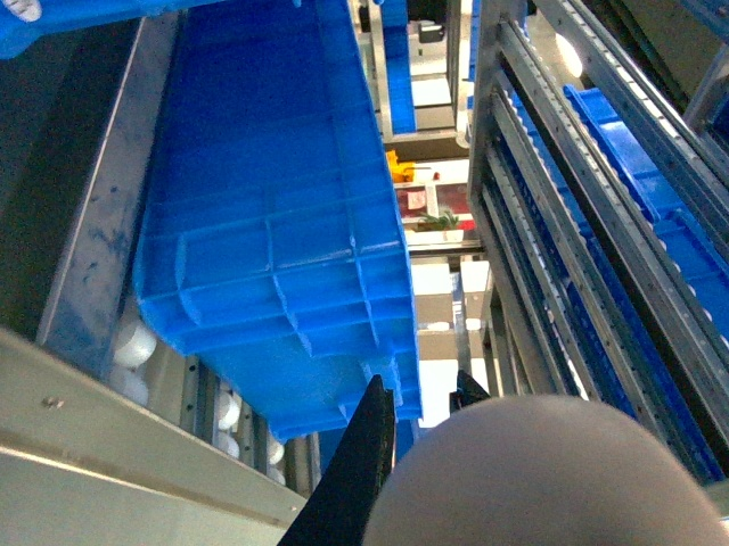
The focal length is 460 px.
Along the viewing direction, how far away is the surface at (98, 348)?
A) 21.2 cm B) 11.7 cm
A
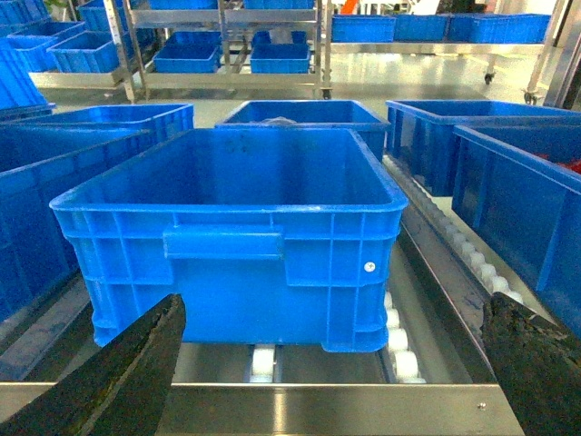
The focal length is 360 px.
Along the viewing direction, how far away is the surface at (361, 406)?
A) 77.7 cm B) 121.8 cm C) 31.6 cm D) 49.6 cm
C
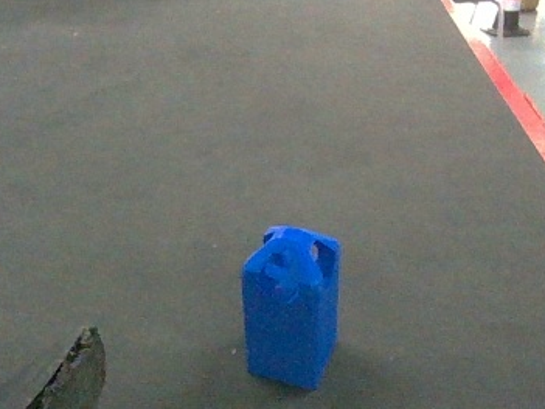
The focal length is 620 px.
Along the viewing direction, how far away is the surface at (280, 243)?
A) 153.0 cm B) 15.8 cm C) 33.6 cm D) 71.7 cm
C
